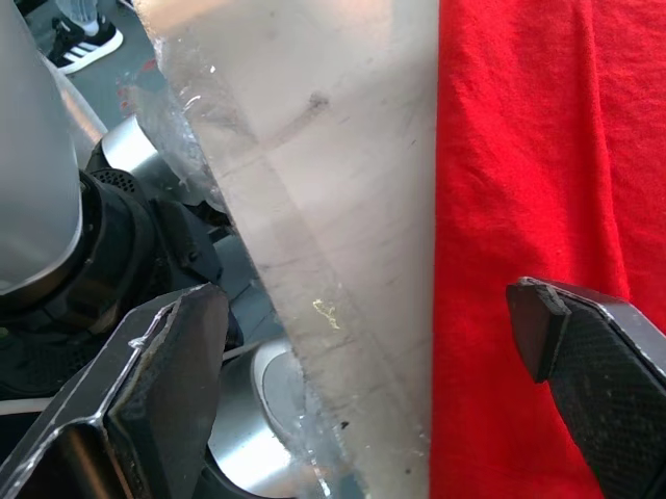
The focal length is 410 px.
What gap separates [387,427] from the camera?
0.373 feet

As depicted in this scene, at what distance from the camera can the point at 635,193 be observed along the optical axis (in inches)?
4.81

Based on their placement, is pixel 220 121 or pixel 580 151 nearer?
pixel 580 151

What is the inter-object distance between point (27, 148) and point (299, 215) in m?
0.097

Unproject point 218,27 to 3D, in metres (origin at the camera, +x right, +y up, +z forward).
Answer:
(-0.057, 0.110, 0.201)

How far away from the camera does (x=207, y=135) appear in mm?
176

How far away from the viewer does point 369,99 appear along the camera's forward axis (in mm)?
165

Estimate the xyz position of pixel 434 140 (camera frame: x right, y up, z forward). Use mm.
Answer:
(38, 40, 152)

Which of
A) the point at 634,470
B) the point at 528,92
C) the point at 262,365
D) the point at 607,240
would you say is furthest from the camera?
the point at 262,365

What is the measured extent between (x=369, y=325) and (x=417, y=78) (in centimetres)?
10.3

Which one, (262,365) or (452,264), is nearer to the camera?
(452,264)

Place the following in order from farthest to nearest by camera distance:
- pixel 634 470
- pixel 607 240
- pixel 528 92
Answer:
pixel 528 92 > pixel 607 240 > pixel 634 470

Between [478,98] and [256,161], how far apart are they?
3.43 inches

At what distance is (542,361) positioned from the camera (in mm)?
85

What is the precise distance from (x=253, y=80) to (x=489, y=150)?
0.362 feet

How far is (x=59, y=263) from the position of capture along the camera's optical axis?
177 millimetres

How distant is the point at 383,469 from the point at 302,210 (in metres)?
0.088

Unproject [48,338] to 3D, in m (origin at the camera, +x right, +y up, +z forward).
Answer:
(-0.140, -0.045, 0.198)

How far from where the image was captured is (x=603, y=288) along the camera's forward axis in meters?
0.110

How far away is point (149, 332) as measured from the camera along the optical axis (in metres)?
0.070

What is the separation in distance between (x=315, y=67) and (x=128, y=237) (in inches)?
5.16

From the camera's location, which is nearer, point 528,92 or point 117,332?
point 117,332

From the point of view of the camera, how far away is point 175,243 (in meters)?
0.246
